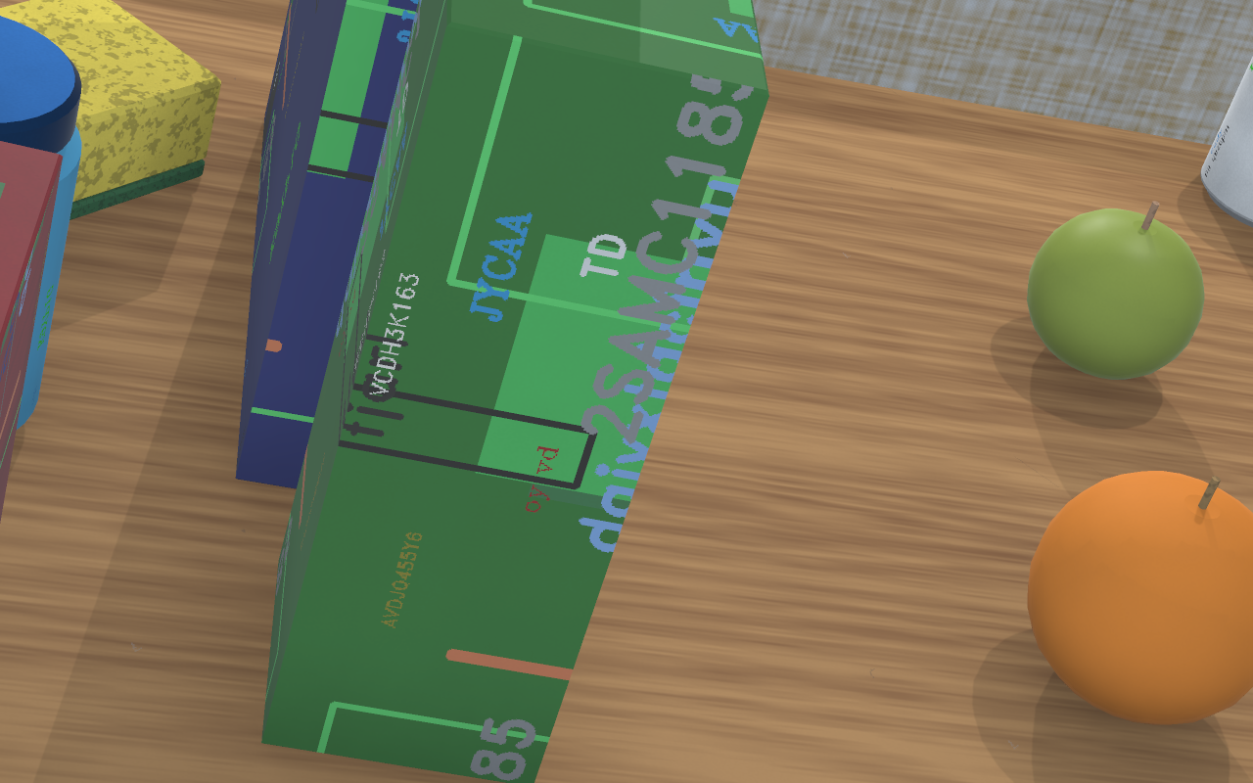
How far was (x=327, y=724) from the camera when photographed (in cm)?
66.7

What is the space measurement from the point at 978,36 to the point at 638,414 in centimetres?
84.1

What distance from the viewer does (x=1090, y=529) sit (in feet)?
2.45

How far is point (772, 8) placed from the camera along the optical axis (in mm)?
1386

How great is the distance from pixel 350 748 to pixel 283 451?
108mm

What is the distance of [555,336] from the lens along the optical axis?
1.972 feet

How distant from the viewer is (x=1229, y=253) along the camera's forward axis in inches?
40.26

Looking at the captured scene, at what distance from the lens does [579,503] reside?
2.065ft

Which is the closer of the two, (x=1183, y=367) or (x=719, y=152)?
(x=719, y=152)

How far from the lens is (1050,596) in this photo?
0.75 metres

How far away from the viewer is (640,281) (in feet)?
1.95

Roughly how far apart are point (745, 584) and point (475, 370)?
0.635 feet

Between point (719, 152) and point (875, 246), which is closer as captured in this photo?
point (719, 152)

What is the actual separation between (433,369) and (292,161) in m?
0.17

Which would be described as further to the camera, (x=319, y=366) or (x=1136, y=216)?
(x=1136, y=216)

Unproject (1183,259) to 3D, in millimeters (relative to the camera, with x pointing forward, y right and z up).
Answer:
(897, 187, 44)

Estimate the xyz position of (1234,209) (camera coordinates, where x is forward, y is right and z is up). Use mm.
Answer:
(1041, 237, 71)

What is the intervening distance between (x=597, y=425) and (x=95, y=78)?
288mm

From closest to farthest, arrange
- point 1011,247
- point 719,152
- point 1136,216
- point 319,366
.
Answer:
point 719,152 < point 319,366 < point 1136,216 < point 1011,247

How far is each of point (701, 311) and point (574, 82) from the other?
330 millimetres

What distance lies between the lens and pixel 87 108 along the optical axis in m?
0.82

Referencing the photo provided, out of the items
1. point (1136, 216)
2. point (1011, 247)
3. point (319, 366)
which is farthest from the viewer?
point (1011, 247)

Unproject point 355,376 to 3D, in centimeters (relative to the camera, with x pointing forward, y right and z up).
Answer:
(60.6, -6.1, 0.3)
